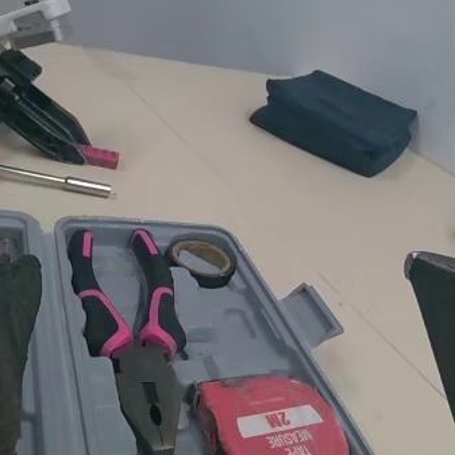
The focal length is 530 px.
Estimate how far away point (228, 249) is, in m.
0.356
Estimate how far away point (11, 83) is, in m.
0.406
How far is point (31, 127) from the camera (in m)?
0.417
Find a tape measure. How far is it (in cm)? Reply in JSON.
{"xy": [276, 436], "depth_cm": 21.7}
